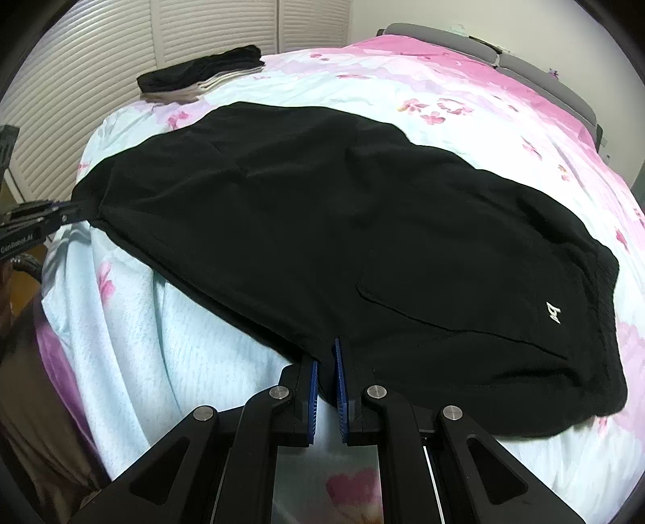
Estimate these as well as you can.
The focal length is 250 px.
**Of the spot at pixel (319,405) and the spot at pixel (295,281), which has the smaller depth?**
The spot at pixel (319,405).

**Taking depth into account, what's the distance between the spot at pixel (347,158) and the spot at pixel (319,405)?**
0.187 m.

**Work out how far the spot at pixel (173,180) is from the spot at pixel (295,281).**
0.145 m.

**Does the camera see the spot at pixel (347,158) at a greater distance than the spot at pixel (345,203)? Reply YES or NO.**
YES.

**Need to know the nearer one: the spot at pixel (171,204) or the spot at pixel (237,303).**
The spot at pixel (237,303).

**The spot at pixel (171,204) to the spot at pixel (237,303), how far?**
0.107 m.

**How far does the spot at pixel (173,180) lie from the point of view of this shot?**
0.170 m.

